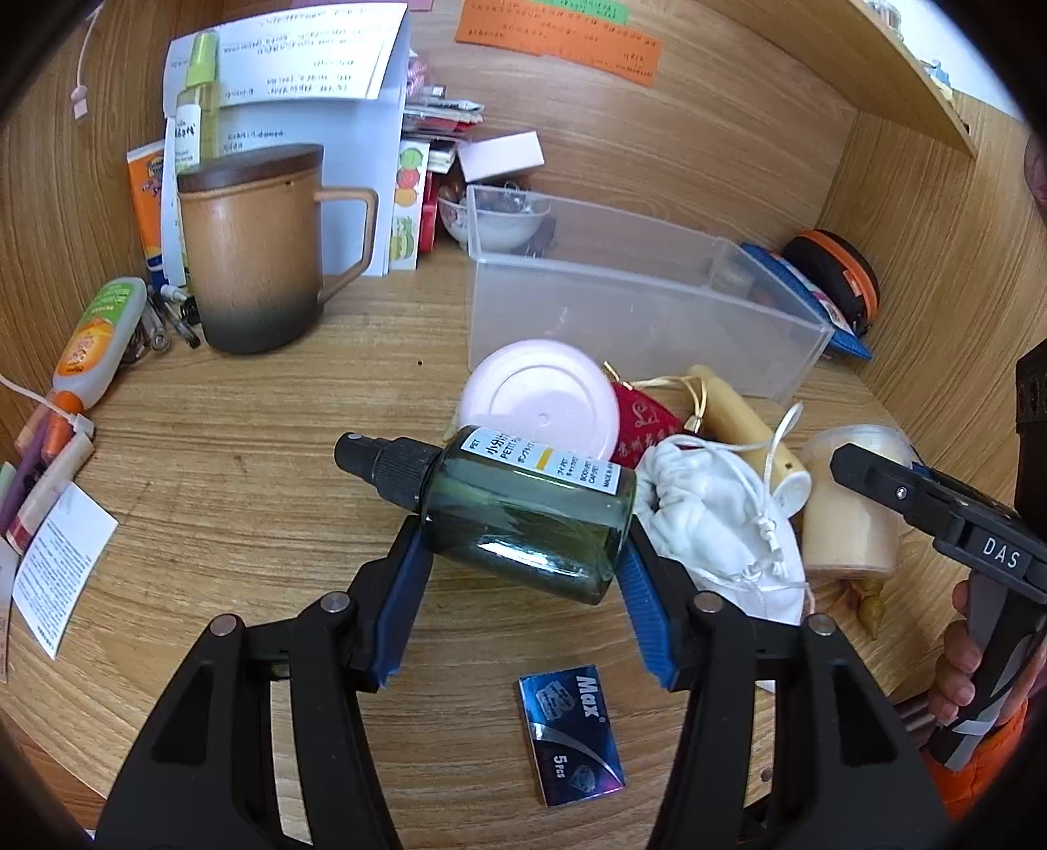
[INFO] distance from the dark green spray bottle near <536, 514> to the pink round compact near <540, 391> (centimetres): 6.2
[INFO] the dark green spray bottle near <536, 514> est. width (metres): 0.037
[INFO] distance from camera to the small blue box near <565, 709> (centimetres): 10.3
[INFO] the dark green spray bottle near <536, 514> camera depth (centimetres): 9.7
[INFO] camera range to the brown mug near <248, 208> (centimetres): 14.0
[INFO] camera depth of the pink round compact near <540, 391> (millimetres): 148
